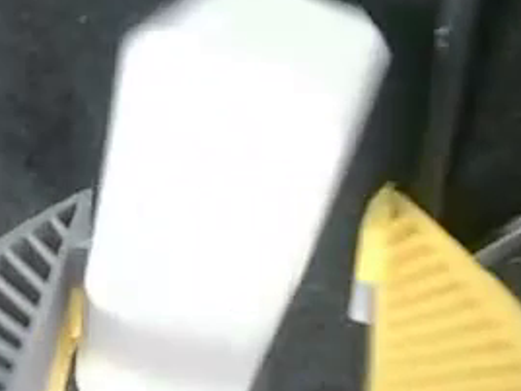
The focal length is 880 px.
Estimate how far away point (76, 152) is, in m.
0.110
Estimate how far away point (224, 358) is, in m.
0.102
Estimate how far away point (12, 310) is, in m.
0.099
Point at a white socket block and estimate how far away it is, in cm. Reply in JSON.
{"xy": [249, 82], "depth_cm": 8.5}
